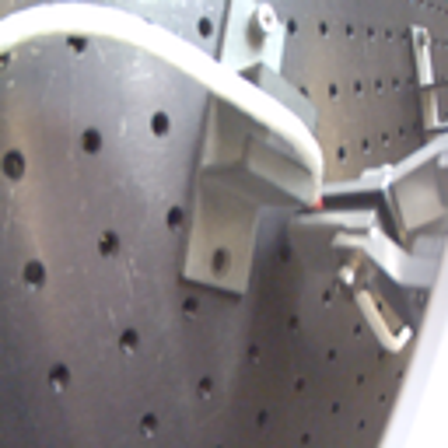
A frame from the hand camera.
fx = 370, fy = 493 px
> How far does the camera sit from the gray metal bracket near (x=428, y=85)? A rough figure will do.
approximately 231 mm
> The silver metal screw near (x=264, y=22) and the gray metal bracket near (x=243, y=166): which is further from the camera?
the silver metal screw
